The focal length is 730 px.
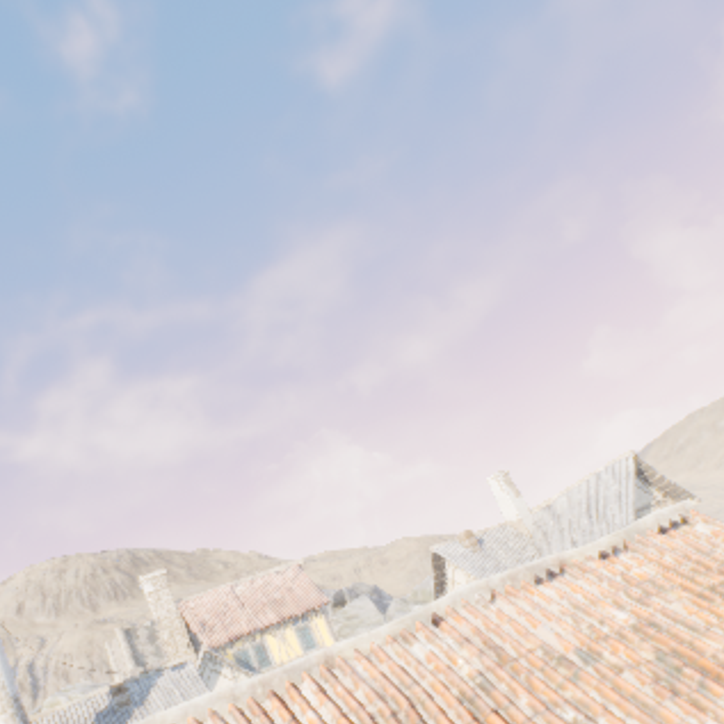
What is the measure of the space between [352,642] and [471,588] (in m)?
1.47

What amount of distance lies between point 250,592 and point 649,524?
30886 mm

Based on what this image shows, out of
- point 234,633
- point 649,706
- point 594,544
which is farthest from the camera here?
point 234,633

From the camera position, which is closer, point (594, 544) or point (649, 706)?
point (649, 706)

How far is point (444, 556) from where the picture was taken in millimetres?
33120

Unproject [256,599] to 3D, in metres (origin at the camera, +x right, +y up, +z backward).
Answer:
(-5.50, -12.62, -35.86)

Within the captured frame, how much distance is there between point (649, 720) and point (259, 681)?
10.7ft

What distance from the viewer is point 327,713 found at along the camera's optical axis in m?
5.87

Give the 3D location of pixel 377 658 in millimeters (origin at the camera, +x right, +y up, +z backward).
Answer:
(143, -2862, -6548)

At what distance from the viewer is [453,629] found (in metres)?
6.87

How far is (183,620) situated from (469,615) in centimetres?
3217

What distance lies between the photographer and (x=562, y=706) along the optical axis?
587cm

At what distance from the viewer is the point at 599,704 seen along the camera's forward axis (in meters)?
5.86

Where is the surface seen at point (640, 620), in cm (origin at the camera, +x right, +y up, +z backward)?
(266, -258, -703)

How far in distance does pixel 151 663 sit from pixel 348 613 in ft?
69.9

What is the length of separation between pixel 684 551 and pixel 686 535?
43 cm

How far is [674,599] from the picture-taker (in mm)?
7230

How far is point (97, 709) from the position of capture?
2225cm

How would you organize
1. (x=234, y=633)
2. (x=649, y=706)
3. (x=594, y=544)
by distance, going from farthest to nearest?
1. (x=234, y=633)
2. (x=594, y=544)
3. (x=649, y=706)

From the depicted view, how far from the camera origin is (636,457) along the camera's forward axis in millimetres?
32584

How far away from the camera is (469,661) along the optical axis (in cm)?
649

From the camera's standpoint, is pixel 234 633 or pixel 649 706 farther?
pixel 234 633
